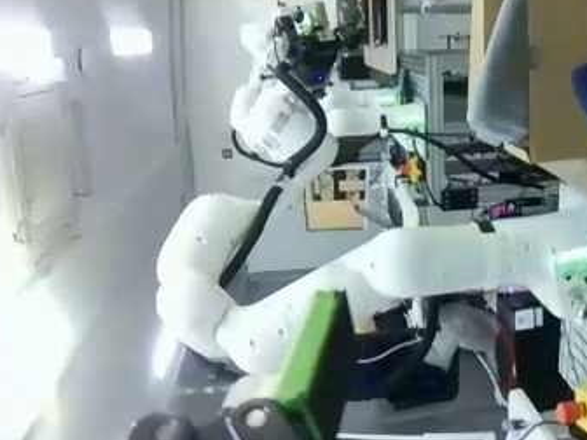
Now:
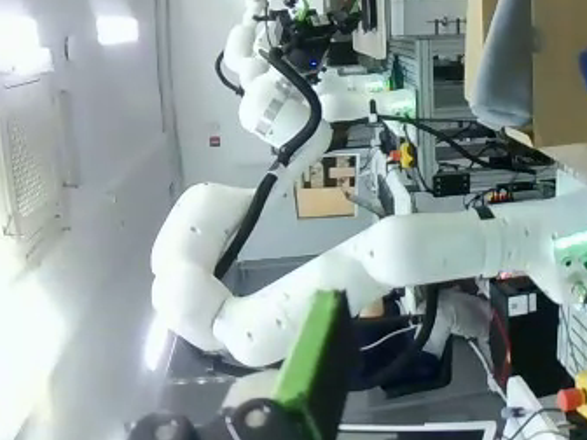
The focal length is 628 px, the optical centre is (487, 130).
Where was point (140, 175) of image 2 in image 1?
[152, 186]
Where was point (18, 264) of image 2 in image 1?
[27, 271]
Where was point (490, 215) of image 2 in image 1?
[491, 229]
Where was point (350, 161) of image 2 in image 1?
[360, 174]
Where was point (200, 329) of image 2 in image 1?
[203, 336]
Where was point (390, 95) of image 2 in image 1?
[400, 109]
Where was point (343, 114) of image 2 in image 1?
[352, 128]
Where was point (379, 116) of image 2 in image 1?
[390, 130]
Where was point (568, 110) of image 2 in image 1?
[565, 126]
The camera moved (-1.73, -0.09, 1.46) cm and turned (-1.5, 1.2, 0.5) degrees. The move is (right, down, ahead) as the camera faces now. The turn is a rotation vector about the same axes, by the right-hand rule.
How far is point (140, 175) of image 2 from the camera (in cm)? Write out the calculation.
Same point in image 1: (152, 186)
Lens distortion: too large to triangulate
Depth ≈ 410.1 cm
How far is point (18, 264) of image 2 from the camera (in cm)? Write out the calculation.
Same point in image 1: (27, 271)
Lens distortion: too large to triangulate
Depth ≈ 221.6 cm
